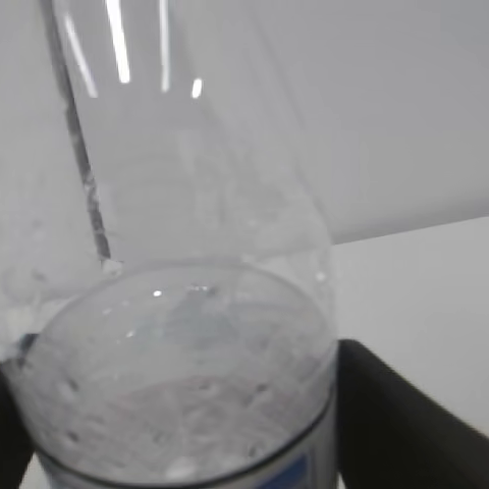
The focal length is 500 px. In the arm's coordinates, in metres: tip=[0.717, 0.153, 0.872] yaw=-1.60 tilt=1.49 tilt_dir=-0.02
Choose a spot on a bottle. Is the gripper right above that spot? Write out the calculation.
Bottle: at (133, 94)
Where the gripper would land: below the picture
Gap right in the picture ≈ -0.031 m
Gap up in the picture ≈ 0.233 m
Picture right, in the arm's axes = (cos(yaw), sin(yaw)) = (cos(-1.60), sin(-1.60)) = (-0.029, -1.000)
Picture up, in the arm's axes = (-sin(yaw), cos(yaw)) = (1.000, -0.029)
Move = gap right · picture right + gap up · picture up = -0.031 · (-0.029, -1.000) + 0.233 · (1.000, -0.029) = (0.234, 0.024) m
Target = tip + move = (0.717, 0.153) + (0.234, 0.024) = (0.951, 0.177) m
Length of the move = √(0.234² + 0.024²) = 0.235 m
Lined up (within 0.02 m)? 0.235 ≥ 0.02, so no
